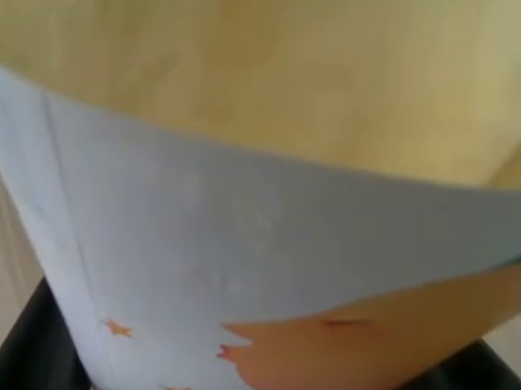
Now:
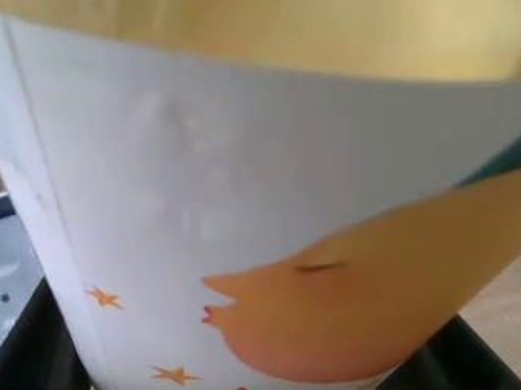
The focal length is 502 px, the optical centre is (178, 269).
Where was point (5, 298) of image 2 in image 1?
out of view
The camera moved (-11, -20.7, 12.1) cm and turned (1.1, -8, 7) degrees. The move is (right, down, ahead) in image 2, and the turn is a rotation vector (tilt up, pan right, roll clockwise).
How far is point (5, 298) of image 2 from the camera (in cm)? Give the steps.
Same point in image 1: out of view, so can't triangulate
Depth by eye: about 24.6 cm
